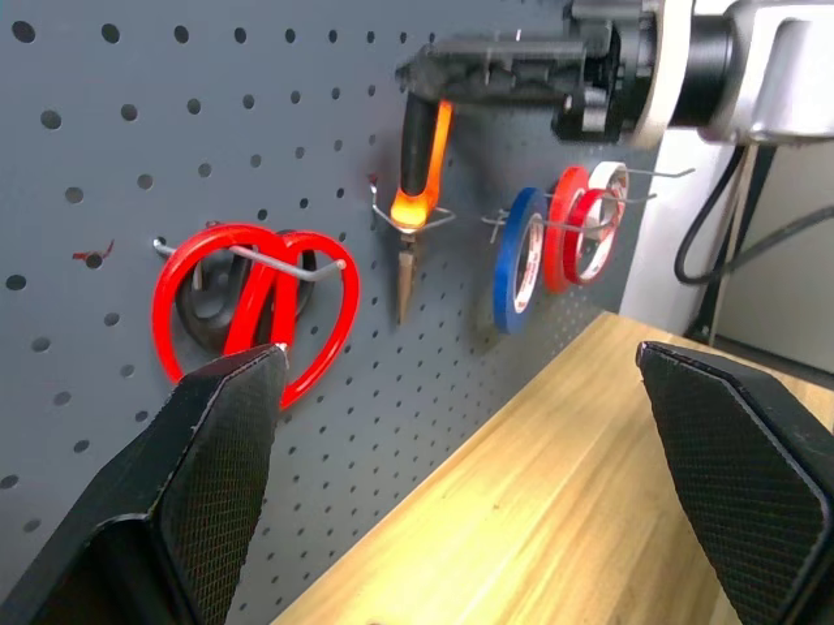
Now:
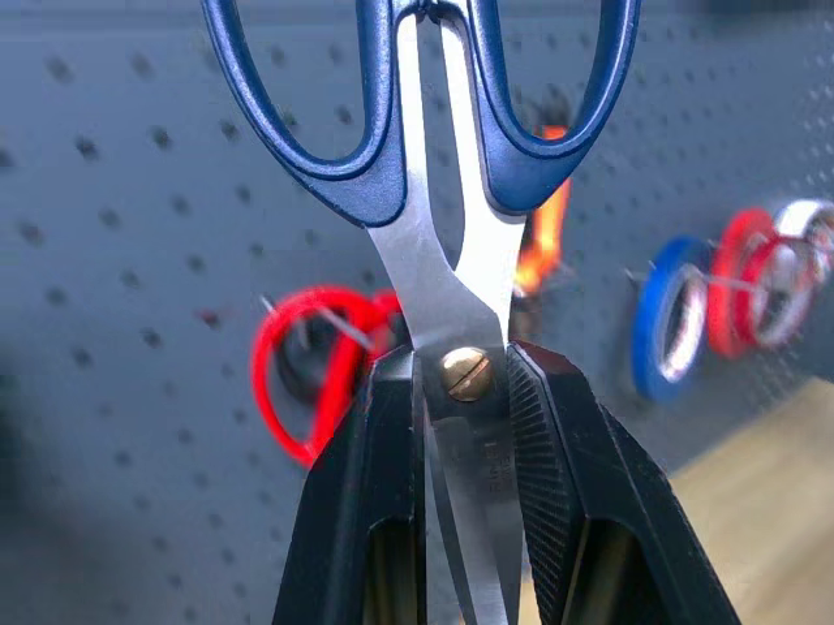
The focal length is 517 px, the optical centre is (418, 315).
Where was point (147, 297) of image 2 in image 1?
[8, 231]
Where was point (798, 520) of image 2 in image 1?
[603, 421]
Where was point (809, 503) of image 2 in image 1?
[609, 407]
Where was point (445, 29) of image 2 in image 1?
moved
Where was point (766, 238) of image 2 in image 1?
[584, 191]
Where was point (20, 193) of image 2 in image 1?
out of view
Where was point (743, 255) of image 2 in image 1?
[570, 205]
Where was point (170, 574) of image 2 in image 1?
hidden
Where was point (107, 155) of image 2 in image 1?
out of view
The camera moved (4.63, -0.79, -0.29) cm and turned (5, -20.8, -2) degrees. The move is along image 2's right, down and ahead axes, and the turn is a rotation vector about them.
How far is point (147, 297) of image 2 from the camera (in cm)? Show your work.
In image 1: (8, 231)
Lens distortion: small
Without the rotation = (8, 231) rotated by (-5, 20.8, 2) degrees = (258, 279)
Shift in x = 258 - 147 = 111 px
Pixels from centre = 258 - 418 = -160 px
Depth = (focal length * move right - pixels from centre * move ahead) / shift = (517 * 4.63 - (-160) * (-0.29)) / 111 = (2393.71 - 46.4) / 111 = 2347.31 / 111 = 21.1 cm
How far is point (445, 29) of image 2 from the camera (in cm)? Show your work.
In image 1: it moved, so can't triangulate
Depth ~ 9.3 cm
